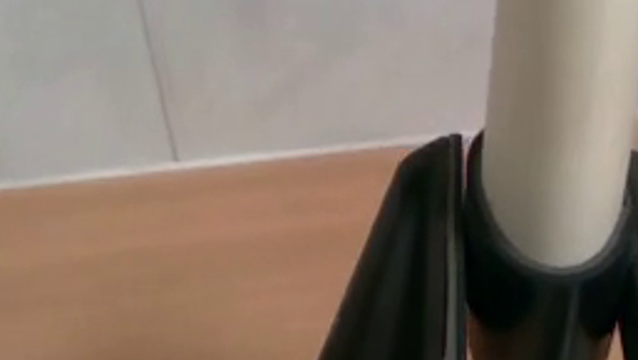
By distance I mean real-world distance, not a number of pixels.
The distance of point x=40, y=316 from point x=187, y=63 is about 216 mm.
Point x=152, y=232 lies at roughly 611 mm from the camera.
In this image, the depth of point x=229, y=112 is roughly 678 mm.
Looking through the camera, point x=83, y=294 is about 560 mm away.
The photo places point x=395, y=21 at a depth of 636 mm.
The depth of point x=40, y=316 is 545 mm.
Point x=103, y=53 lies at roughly 629 mm from the camera.
